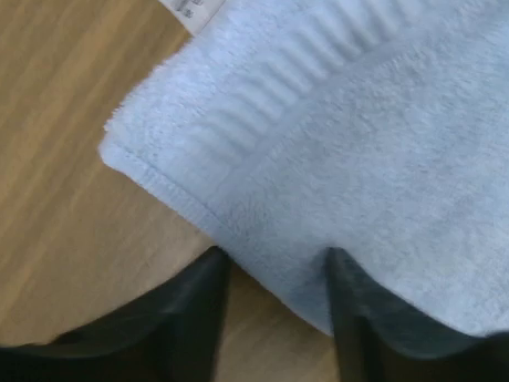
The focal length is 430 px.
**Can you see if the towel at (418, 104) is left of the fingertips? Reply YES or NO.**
NO

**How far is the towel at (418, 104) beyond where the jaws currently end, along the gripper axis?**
around 0.027m

